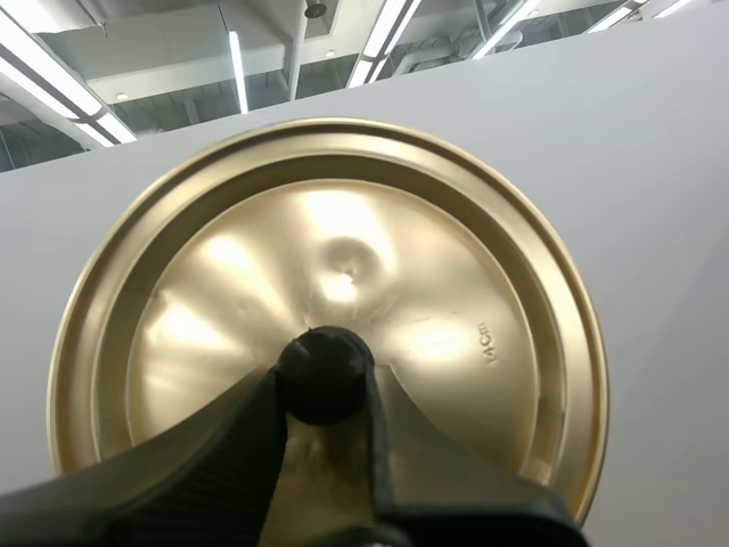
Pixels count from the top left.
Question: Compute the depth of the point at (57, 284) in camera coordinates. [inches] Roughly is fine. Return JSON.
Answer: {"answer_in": 15}

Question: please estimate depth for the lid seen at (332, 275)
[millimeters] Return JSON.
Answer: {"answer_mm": 153}

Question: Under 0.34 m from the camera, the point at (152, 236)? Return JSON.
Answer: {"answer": true}

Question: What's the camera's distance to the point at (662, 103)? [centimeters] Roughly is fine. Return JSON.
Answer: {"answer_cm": 51}

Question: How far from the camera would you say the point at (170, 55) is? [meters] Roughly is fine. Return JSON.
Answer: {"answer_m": 2.55}

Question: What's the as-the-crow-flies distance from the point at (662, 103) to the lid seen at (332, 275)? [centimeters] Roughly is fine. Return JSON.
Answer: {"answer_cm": 54}

